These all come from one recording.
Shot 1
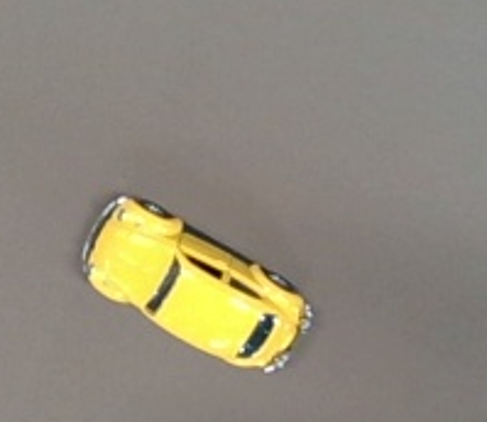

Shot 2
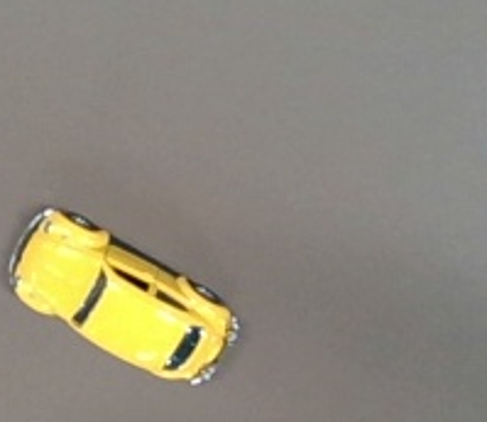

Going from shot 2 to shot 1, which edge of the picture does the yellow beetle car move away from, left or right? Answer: Left.
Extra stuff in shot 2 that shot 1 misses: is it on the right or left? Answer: Right.
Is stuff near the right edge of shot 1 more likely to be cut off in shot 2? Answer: No.
